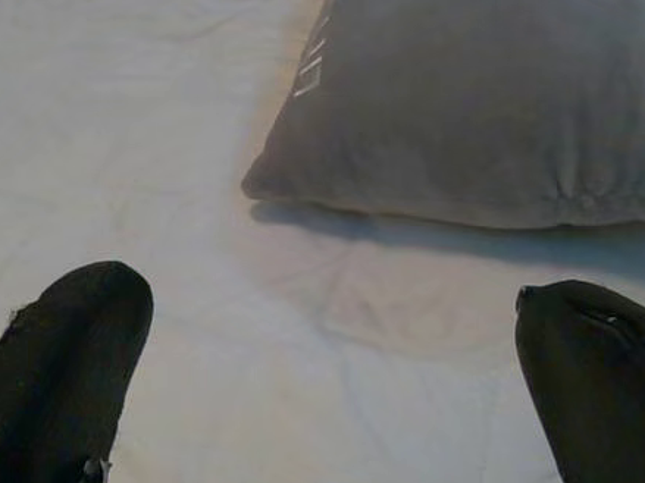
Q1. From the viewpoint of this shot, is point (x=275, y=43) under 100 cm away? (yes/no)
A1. yes

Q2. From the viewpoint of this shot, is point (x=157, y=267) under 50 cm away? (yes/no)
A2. yes

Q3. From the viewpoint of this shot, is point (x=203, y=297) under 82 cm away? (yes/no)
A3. yes

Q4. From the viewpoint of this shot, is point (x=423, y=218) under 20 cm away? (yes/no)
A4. no

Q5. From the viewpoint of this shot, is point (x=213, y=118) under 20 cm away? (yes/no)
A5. no

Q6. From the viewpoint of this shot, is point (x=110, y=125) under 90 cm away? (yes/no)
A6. yes

